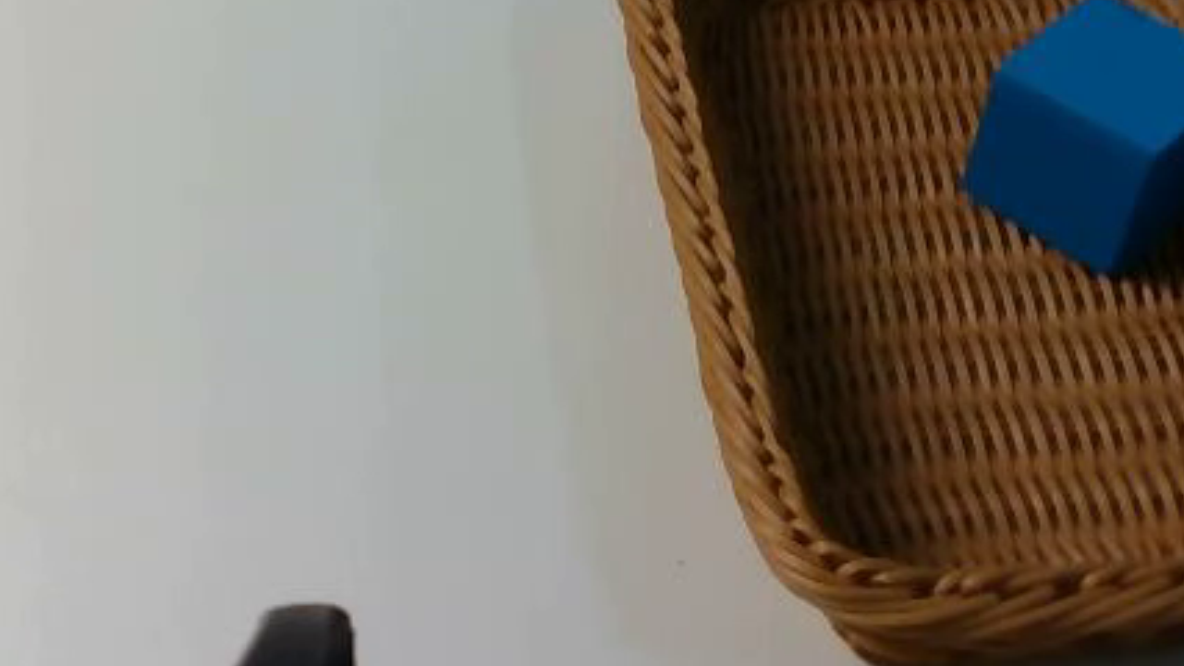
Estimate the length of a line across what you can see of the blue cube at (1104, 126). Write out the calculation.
Physical size ≈ 6.9 cm
Opposite edges: (1045, 240), (1158, 24)
Size in pixels = √((1158 − 1045)² + (240 − 24)²) = 244 px
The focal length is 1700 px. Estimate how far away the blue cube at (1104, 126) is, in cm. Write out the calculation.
Distance from the camera = focal length × physical size / size in pixels = 1700 × 6.9 / 244 = 48.1 cm
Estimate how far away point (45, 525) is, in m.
0.47
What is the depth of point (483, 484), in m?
0.48
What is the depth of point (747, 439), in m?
0.41
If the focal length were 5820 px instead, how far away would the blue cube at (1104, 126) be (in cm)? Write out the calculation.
Distance from the camera = focal length × physical size / size in pixels = 5820 × 6.9 / 244 = 164.6 cm
